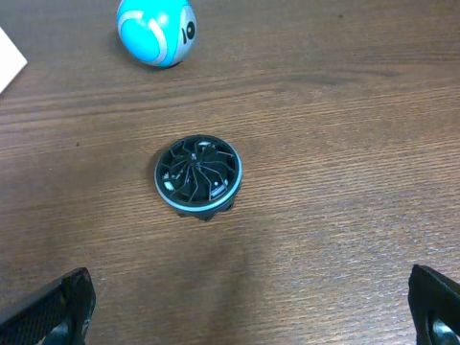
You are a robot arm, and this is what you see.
<question>how much further does the gripper need to advance to be level with the black finned disc
(A) 20.1 cm
(B) 4.6 cm
(C) 2.2 cm
(D) 9.6 cm</question>
<answer>(D) 9.6 cm</answer>
<question>how much further does the gripper need to advance to be level with the blue ball
(A) 7.7 cm
(B) 11.5 cm
(C) 17.0 cm</question>
<answer>(C) 17.0 cm</answer>
<question>Where's the blue ball relative to the claw, left or right?
(A) left
(B) right</question>
<answer>(A) left</answer>
<question>How far left/right must the TCP travel to sit in line with the black finned disc?
(A) right by 2.7 cm
(B) left by 2.7 cm</question>
<answer>(B) left by 2.7 cm</answer>
